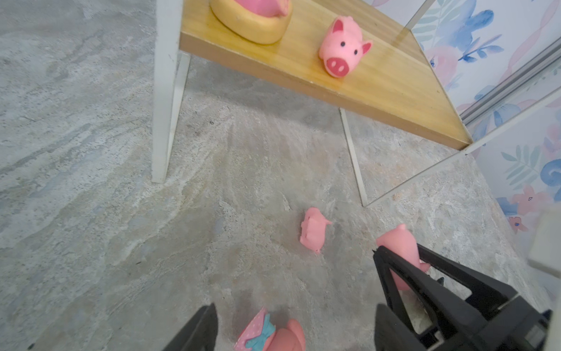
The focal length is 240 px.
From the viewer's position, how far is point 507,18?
493 millimetres

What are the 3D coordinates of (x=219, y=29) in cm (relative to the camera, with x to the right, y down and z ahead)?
(-3.6, -8.2, 14.7)

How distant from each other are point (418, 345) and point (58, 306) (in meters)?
0.236

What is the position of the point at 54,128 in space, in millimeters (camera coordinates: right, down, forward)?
(-213, -42, 239)

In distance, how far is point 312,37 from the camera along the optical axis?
0.644ft

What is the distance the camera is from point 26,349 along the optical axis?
6.59 inches

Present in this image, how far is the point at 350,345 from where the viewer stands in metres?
0.251

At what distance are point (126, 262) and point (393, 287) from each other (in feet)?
0.729

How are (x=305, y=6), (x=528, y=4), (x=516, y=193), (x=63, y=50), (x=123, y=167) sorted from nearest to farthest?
1. (x=305, y=6)
2. (x=123, y=167)
3. (x=63, y=50)
4. (x=528, y=4)
5. (x=516, y=193)

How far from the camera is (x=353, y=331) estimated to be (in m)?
0.261

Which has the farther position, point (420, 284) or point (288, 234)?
point (288, 234)

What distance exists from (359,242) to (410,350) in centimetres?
27.1

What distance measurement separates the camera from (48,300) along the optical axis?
182mm

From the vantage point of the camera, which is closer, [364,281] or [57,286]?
[57,286]

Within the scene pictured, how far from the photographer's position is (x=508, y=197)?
604 millimetres

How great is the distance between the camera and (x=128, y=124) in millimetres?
272

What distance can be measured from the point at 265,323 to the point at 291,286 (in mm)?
62

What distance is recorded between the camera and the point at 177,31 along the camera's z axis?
129mm

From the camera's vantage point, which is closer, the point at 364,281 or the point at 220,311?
the point at 220,311

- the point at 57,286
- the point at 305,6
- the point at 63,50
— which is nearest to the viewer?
the point at 57,286

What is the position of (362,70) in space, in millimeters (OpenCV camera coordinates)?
(73, -86, 208)

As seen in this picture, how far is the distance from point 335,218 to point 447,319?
0.194m

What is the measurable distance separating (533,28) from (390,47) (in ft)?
1.769
